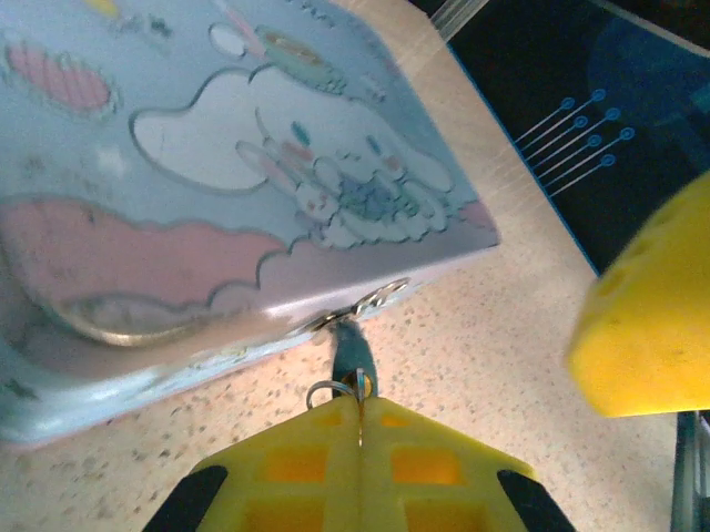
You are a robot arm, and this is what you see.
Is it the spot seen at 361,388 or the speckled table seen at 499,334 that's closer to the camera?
the spot seen at 361,388

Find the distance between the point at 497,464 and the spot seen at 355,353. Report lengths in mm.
~50 millimeters

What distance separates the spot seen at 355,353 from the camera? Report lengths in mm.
~109 millimeters

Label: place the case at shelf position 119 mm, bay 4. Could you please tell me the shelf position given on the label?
The shelf position given is 119 mm.

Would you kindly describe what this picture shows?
A yellow gripper is beside the metal clasp of a pale blue cartoon-decorated case on a speckled surface, with a dark panel with blue and white graphics in the upper right.

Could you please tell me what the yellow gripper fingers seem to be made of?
They seem to be made of plastic.

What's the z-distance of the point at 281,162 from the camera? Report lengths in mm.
~103 millimeters

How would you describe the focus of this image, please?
Somewhat soft and slightly blurry

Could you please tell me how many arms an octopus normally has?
Eight arms

